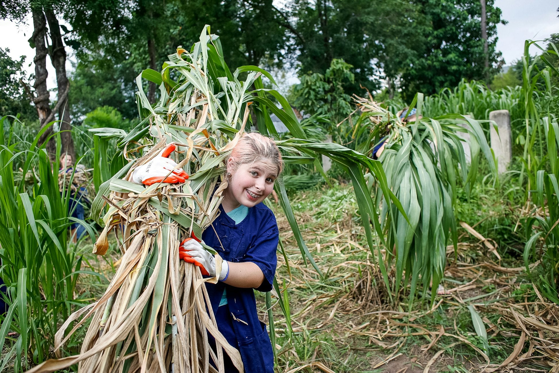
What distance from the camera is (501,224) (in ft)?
10.7

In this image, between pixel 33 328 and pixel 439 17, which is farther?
pixel 439 17

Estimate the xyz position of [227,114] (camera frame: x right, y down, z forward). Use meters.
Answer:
(-0.19, -0.26, 1.44)

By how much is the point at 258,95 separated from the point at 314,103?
5.67 meters

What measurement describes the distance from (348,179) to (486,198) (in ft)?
8.76

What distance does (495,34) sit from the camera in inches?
666

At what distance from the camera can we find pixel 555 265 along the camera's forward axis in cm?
213

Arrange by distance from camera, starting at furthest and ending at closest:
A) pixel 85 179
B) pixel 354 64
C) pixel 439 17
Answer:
1. pixel 439 17
2. pixel 354 64
3. pixel 85 179

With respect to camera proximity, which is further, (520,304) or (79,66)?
(79,66)

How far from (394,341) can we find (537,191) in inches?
43.3

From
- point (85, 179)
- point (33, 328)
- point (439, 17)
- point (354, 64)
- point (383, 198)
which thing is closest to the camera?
point (33, 328)

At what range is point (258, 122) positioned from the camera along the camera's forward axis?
65.3 inches

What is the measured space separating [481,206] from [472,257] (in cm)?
64

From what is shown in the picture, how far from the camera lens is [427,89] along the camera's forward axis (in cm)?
1639

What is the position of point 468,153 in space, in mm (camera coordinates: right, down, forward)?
(2165, -378, 4547)

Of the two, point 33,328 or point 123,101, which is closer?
point 33,328

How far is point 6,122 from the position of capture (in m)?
3.17

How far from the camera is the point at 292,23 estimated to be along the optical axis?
12.7 m

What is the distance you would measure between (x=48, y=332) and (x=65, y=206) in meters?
0.54

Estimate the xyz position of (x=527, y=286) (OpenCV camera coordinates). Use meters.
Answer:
(1.50, 0.60, 2.40)

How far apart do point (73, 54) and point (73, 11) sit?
0.57 m

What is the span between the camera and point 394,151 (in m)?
2.41

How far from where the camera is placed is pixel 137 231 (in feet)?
3.37
